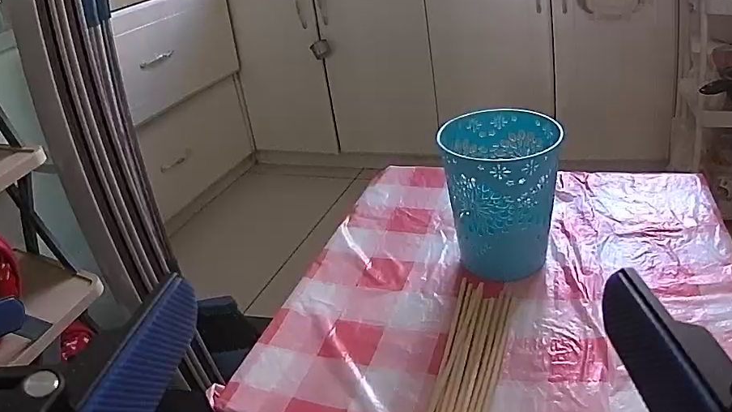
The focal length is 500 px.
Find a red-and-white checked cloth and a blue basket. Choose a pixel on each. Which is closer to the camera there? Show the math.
Red-and-white checked cloth: pixel (329, 395), depth ≈ 40.3 cm
Blue basket: pixel (478, 142), depth ≈ 57.4 cm
Comparison: 40.3 < 57.4
Answer: red-and-white checked cloth
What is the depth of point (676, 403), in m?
0.075
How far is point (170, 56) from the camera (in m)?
1.403
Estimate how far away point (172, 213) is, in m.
1.483
